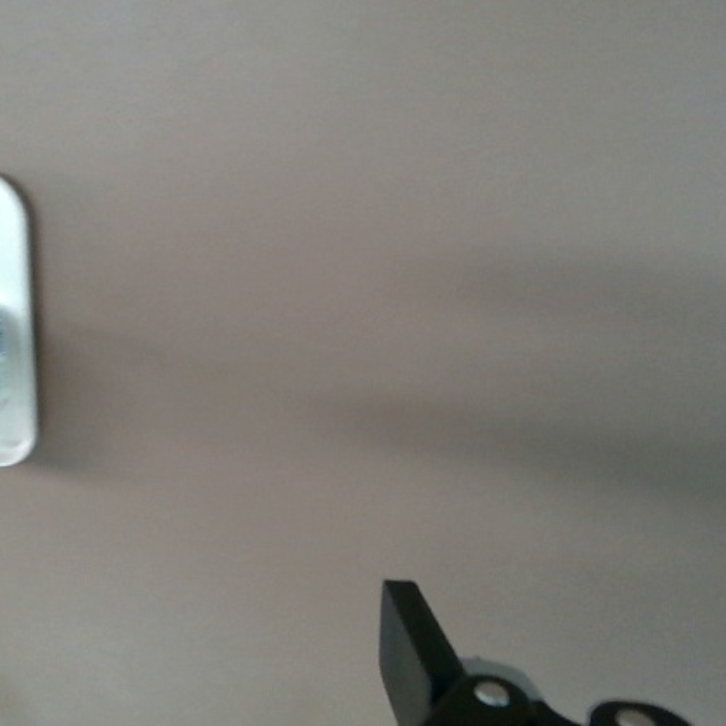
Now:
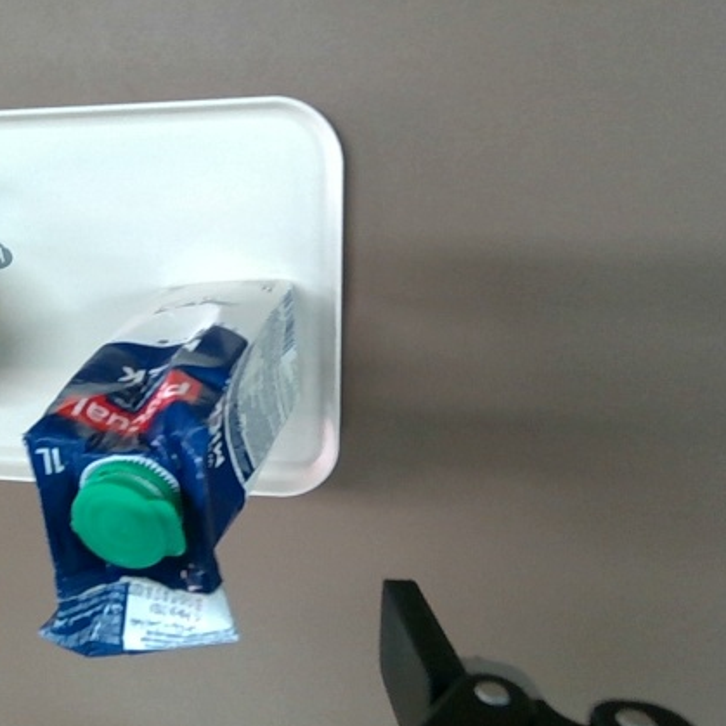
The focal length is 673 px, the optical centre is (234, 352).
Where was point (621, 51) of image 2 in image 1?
[213, 162]
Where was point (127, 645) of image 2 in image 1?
out of view
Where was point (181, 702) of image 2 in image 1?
out of view
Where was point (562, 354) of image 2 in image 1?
[189, 380]
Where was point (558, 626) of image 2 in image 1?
[203, 590]
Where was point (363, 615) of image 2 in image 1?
[64, 567]
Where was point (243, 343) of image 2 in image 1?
out of view
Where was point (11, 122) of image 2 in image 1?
out of view
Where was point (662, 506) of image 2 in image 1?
[268, 505]
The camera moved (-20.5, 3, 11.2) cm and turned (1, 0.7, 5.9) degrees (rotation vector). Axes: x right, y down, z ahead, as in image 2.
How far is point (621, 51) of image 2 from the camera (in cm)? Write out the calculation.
In image 1: (213, 162)
Lens distortion: small
Corrected for the turn = (213, 162) rotated by (-1, -0.7, -5.9) degrees = (186, 178)
Shift in x = 186 - 621 = -435 px
Pixels from centre = 186 - 234 = -48 px
Depth = (focal length * move right - pixels from centre * move ahead) / shift = (673 * (-20.5) - (-48) * 11.2) / (-435) = (-13796.5 - (-537.6)) / (-435) = -13258.9 / (-435) = 30.5 cm
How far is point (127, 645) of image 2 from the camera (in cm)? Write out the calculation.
In image 1: out of view, so can't triangulate
Depth by eye ≈ 20.6 cm
